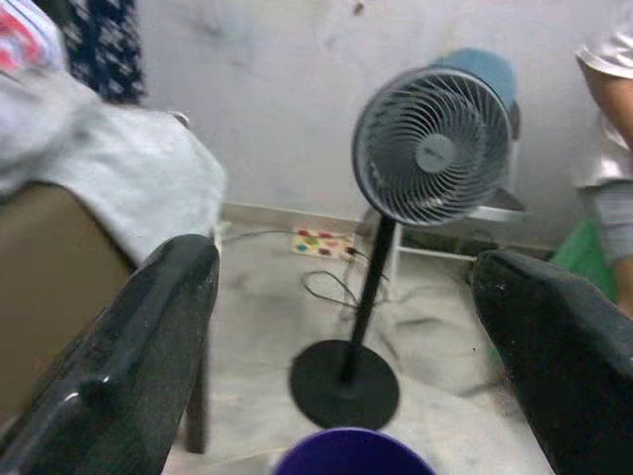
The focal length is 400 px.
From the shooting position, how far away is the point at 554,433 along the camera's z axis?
71 mm

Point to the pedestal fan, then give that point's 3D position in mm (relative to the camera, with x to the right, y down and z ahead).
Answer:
[431, 148], at (188, -152, 668)

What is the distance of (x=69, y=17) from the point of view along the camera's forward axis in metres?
0.882

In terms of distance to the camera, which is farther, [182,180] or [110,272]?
[182,180]

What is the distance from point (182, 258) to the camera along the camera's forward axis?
0.265 feet

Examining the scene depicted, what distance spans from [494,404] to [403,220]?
720 mm

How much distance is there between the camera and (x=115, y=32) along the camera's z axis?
1.088m

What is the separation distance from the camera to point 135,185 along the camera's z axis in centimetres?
33.8

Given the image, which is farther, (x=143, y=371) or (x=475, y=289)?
(x=475, y=289)

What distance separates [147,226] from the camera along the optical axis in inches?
13.36

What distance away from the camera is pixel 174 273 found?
7.4cm

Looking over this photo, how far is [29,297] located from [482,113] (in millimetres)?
658

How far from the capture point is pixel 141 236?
33.2 cm

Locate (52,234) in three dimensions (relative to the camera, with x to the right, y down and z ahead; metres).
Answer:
(-0.174, -0.004, 0.263)

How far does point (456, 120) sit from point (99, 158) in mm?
546

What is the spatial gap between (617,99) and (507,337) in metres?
1.127

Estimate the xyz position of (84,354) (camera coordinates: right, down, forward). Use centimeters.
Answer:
(-3.3, 1.6, 5.7)

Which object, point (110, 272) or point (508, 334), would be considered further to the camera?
point (110, 272)
